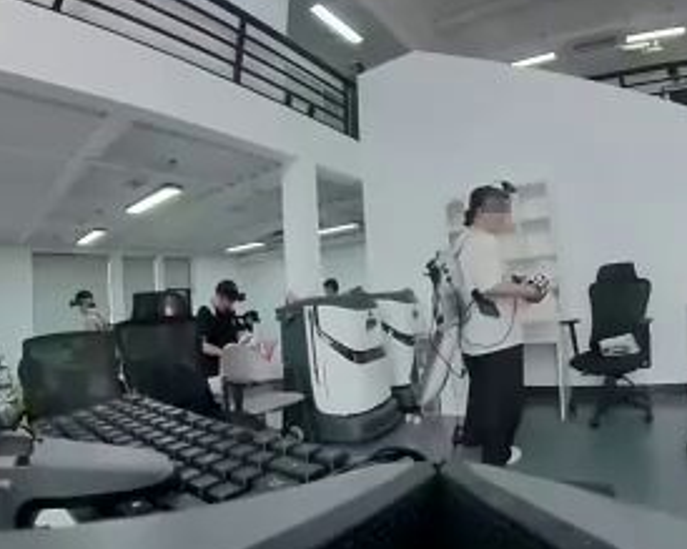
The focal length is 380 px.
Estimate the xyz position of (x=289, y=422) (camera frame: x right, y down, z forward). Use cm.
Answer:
(-41.1, 105.1, 266.3)

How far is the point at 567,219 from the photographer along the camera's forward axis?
2.642 metres

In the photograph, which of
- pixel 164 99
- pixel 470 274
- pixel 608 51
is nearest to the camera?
pixel 470 274

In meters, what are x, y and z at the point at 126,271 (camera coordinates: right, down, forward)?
(-3.489, -0.042, 5.963)

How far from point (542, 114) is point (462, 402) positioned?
2.540 m

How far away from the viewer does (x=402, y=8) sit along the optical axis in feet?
16.470

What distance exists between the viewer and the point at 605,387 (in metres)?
2.167

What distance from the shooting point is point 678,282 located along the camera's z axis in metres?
2.113

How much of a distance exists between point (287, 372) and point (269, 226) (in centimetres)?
384.9

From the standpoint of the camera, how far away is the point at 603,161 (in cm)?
247.5

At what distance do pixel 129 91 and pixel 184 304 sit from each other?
142.9cm

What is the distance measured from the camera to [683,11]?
389.1 cm

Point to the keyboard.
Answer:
(171, 452)

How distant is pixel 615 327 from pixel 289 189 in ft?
9.630

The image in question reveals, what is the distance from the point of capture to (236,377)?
2.338 metres

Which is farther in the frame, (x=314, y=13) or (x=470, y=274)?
(x=314, y=13)

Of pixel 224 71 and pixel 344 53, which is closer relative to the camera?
pixel 224 71

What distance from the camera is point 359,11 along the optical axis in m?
4.487
